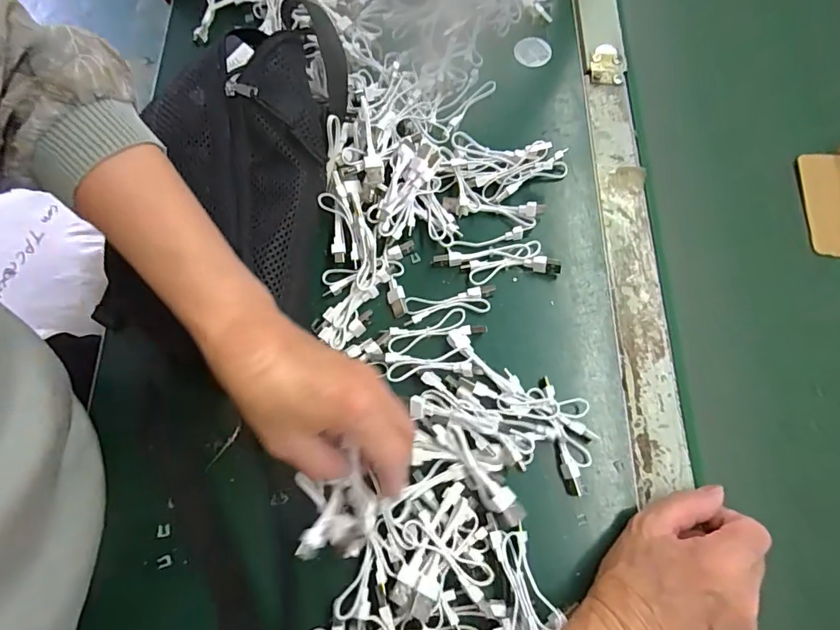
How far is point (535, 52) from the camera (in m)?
0.450
